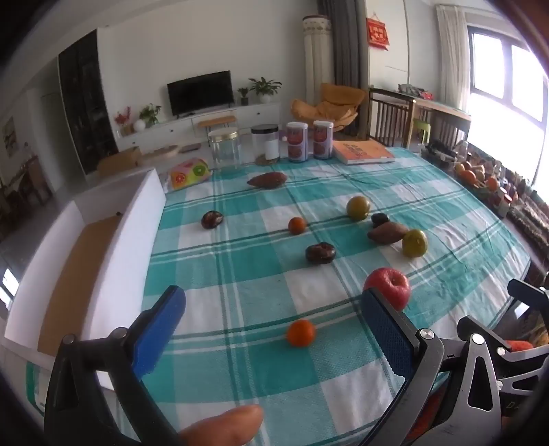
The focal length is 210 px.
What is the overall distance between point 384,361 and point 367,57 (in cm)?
278.9

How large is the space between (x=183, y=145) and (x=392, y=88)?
9.435 ft

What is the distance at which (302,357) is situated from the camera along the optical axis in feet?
0.726

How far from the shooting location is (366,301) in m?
0.101

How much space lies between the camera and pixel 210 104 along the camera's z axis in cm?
242.6

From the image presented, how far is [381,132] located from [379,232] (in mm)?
2344

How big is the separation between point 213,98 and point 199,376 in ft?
9.786

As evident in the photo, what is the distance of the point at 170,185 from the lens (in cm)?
54.7

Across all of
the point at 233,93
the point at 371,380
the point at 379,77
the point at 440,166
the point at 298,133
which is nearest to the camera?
the point at 371,380

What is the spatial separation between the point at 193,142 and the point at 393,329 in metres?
2.955

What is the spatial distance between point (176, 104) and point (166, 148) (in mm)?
641

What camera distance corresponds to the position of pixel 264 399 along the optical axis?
0.599ft

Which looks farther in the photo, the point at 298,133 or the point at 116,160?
the point at 116,160

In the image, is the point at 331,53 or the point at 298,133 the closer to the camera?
the point at 298,133

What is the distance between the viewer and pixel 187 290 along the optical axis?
307 mm

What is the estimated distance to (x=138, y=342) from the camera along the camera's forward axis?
60 mm

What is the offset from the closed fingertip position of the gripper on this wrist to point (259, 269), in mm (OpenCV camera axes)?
(-19, 33, 204)

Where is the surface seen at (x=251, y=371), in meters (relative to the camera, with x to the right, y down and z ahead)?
(-0.024, 0.173, 0.211)

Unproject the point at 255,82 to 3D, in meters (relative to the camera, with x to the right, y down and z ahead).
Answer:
(-0.220, -1.951, 2.365)

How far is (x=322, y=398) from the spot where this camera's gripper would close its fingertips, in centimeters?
17.6

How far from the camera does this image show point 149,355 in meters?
0.065

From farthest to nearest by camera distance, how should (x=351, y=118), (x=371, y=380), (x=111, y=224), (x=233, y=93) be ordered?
(x=233, y=93) → (x=351, y=118) → (x=111, y=224) → (x=371, y=380)

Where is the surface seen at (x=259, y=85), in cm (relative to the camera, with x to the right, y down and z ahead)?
(-16.4, -189.7, 237.4)

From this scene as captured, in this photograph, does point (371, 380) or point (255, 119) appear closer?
point (371, 380)

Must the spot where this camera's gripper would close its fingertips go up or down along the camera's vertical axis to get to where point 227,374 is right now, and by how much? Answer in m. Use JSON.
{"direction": "down", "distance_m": 0.143}

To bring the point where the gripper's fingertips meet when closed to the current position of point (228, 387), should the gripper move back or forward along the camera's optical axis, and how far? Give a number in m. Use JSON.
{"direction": "forward", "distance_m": 0.063}

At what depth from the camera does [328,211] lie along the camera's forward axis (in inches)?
17.25
